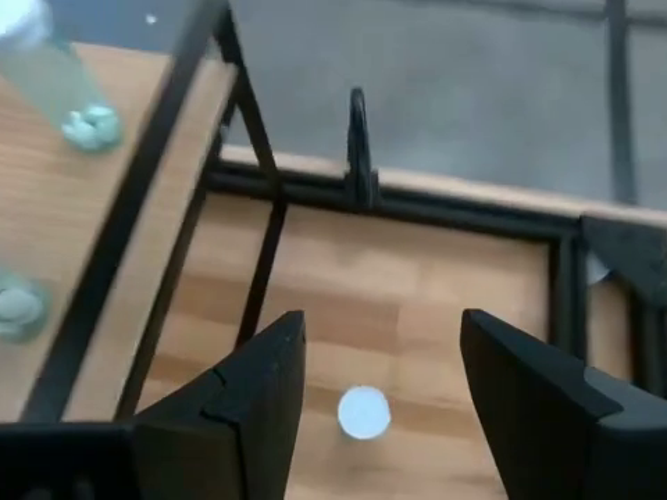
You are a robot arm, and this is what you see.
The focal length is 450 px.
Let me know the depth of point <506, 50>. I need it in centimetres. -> ~143.9 centimetres.
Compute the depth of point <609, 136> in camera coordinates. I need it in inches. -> ~51.2 inches.
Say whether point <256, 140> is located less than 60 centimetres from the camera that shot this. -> Yes.
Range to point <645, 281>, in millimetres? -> ~301 millimetres.
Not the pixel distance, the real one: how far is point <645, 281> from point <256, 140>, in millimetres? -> ~276 millimetres.
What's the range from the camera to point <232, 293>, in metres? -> ~0.322 metres.
